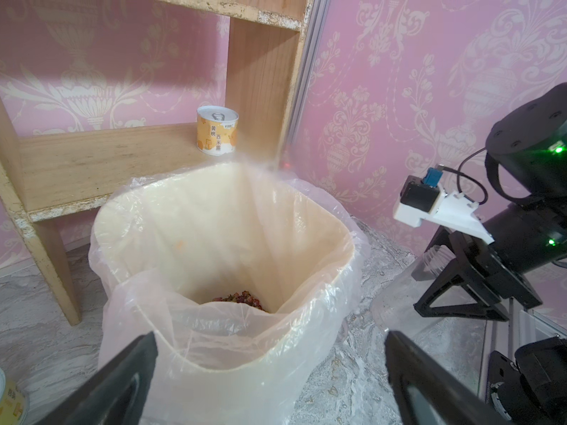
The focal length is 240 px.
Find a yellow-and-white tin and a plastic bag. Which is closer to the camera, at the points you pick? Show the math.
Yellow-and-white tin: pixel (217, 118), depth ~ 41.4 cm
Plastic bag: pixel (198, 235), depth ~ 34.1 cm
Compare the depths: 34.1 < 41.4
Answer: plastic bag
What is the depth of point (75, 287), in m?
0.430
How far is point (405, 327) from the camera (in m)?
0.345
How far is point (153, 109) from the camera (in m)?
0.507
